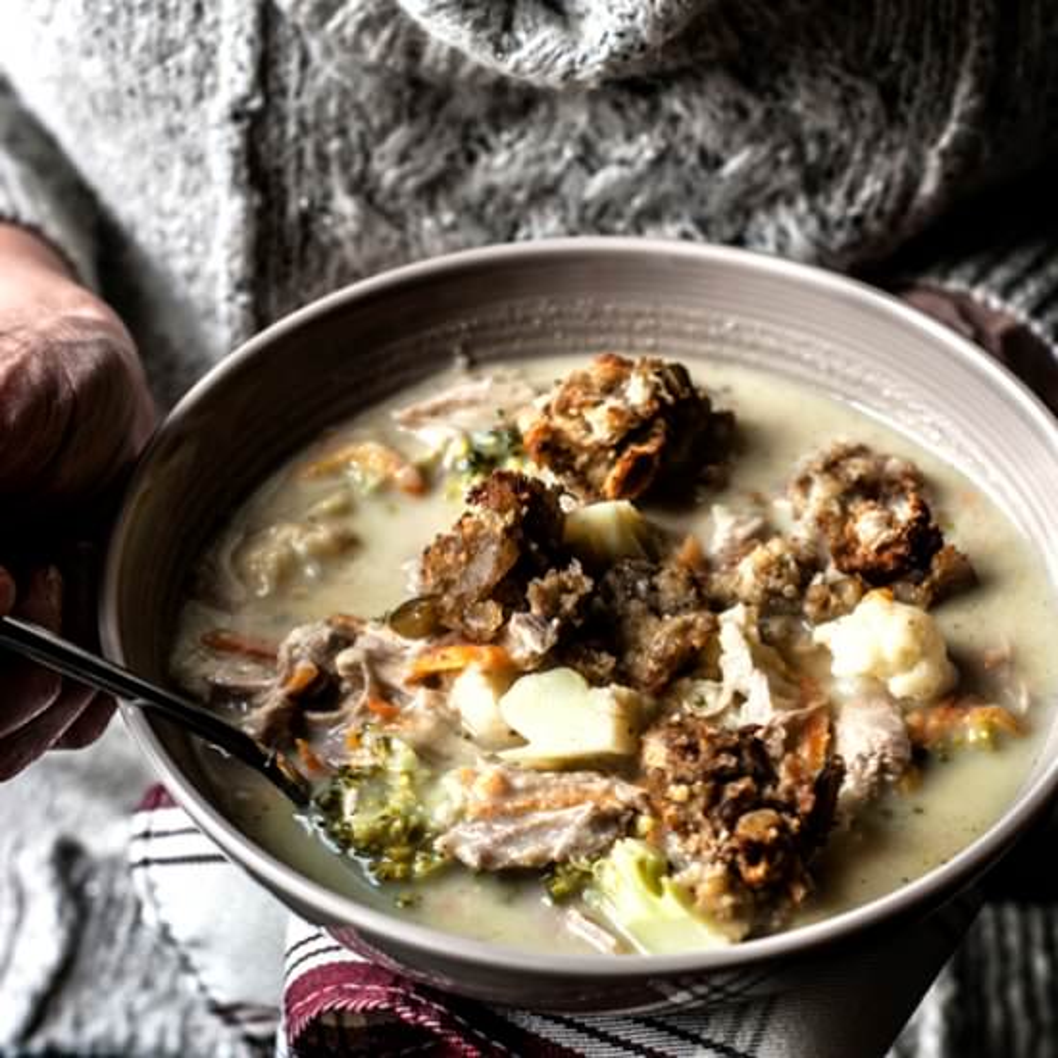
How long is it, the shredded turkey meat @ column 537, row 818?
Options: 7.4 centimetres | 3.5 centimetres
3.5 centimetres
Planning a pinch grasp on the shredded carrot piece @ column 370, row 466: how wide is it? Answer in centimetres.
0.7 centimetres
need distance the broccoli floret @ column 649, row 901 to the shredded carrot piece @ column 370, row 466
Options: 48.7 centimetres | 13.1 centimetres | 25.2 centimetres
13.1 centimetres
Give your best guess for how wide the shredded turkey meat @ column 537, row 818 is. Answer in centimetres.
1.6 centimetres
